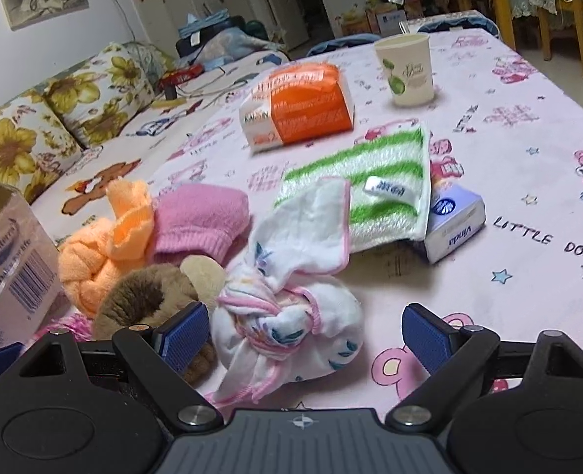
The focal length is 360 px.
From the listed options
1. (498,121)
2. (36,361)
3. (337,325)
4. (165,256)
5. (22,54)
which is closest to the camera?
(36,361)

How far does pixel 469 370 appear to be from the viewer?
0.068m

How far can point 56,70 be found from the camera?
1296 millimetres

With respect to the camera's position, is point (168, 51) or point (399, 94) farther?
point (168, 51)

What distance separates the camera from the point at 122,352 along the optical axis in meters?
0.076

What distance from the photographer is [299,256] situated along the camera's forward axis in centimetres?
13.6

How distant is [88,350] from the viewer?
78mm

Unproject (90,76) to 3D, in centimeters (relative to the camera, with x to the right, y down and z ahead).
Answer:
(-79.8, -61.5, 118.6)

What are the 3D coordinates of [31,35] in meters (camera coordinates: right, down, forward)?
(-1.166, -0.864, 1.127)

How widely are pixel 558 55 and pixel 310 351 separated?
7.251 ft

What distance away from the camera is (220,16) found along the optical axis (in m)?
1.679

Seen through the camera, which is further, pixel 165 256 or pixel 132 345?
pixel 165 256

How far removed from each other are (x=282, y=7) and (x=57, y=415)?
4623 millimetres

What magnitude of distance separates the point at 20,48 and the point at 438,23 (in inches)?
62.69

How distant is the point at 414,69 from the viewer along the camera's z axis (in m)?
0.352

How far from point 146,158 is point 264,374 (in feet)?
2.873

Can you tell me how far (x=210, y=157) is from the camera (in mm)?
459

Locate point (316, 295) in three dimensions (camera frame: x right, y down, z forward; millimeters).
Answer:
(9, 21, 129)

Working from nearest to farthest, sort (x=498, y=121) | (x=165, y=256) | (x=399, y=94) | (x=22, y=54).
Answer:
1. (x=165, y=256)
2. (x=498, y=121)
3. (x=399, y=94)
4. (x=22, y=54)

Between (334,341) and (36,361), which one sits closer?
(36,361)

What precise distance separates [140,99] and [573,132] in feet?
5.040

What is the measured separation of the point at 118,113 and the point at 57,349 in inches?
56.54

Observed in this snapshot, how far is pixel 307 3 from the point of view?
4.067 meters
